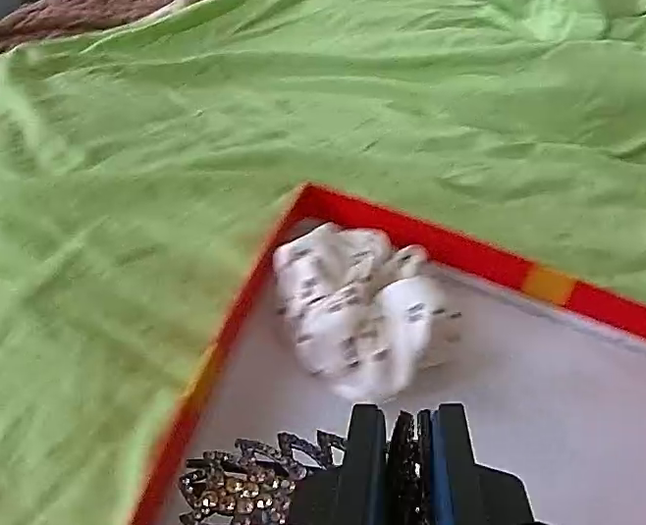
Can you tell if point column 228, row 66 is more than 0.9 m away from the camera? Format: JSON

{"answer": false}

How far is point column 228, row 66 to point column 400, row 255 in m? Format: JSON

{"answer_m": 0.240}

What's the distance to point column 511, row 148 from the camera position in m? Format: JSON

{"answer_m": 0.431}

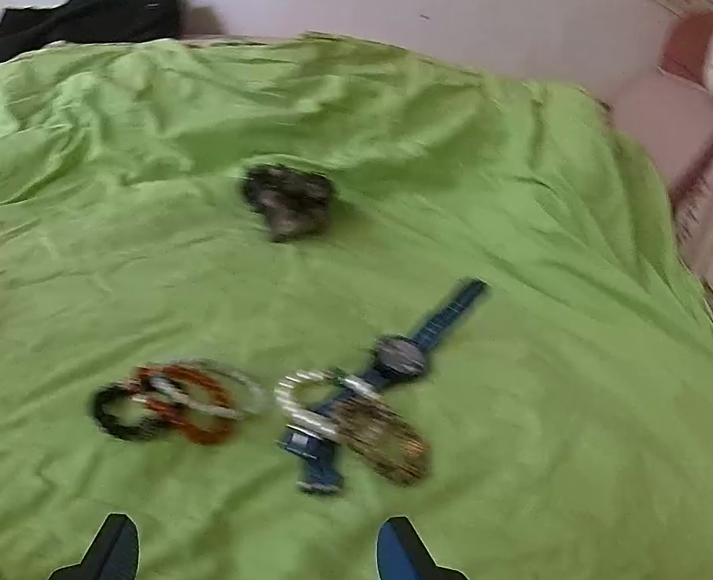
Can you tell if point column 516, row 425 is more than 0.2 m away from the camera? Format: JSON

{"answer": true}

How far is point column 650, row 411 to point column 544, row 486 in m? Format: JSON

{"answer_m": 0.155}

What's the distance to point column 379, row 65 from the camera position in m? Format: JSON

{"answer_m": 0.573}

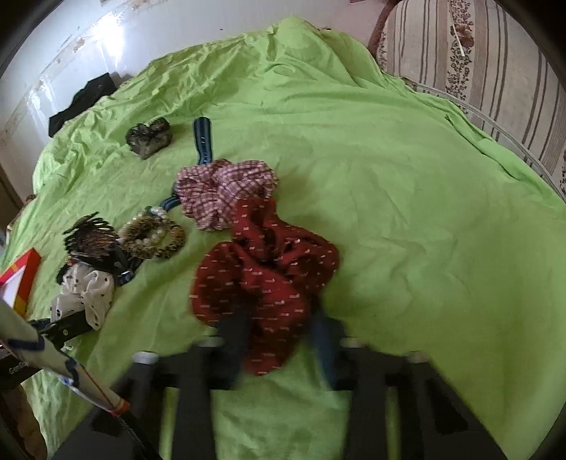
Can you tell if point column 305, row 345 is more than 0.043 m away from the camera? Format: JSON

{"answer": true}

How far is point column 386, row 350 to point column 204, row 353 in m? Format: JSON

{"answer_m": 0.089}

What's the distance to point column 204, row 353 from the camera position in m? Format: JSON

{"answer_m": 0.072}

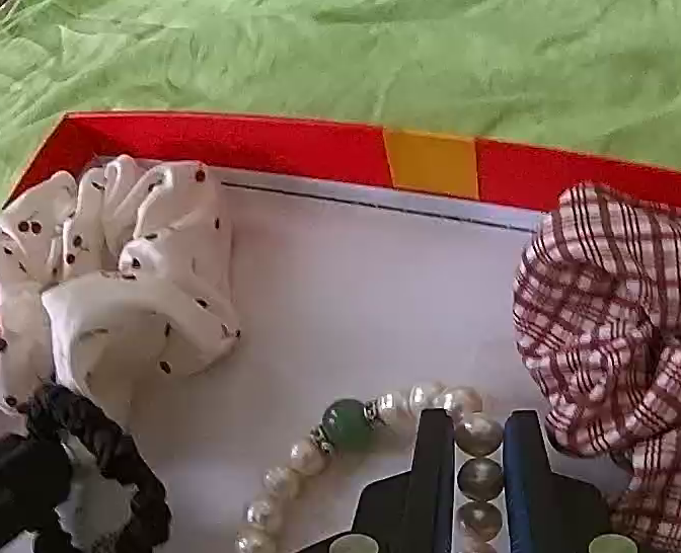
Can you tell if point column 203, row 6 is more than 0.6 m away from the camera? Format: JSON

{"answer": false}

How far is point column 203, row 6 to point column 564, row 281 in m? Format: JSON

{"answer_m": 0.238}

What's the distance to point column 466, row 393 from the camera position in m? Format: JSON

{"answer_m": 0.136}

